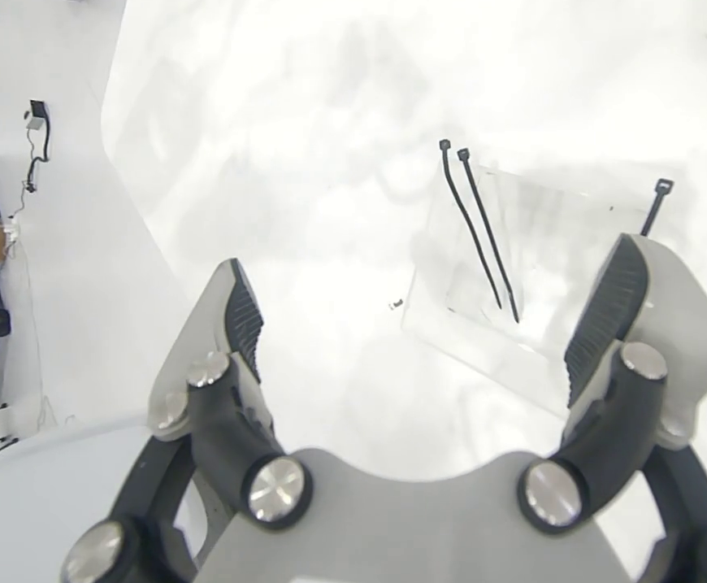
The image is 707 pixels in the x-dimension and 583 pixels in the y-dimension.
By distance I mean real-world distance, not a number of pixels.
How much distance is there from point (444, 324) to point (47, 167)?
3.729 metres

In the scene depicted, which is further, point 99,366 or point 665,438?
point 99,366

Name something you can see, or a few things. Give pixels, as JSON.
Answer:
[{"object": "clear plastic sheet", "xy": [583, 225]}]

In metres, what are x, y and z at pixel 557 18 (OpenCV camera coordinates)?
(0.098, -0.132, 0.142)

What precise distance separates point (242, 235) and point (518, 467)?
0.317 meters

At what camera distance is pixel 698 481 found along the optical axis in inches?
2.59

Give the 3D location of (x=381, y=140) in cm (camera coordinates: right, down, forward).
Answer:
(1.9, -9.9, 22.3)

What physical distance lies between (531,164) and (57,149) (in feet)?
11.690

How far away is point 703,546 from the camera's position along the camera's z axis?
0.059 m

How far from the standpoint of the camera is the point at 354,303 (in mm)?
265

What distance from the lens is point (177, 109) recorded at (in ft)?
1.256

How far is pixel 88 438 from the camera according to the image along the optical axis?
40.2 cm

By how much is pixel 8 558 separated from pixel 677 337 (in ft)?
1.426

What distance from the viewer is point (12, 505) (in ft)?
1.160

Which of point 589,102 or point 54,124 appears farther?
point 54,124

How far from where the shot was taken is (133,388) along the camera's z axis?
2683 mm

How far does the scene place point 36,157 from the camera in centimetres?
311.6

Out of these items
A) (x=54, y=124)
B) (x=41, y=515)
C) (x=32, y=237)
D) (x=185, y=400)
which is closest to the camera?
(x=185, y=400)
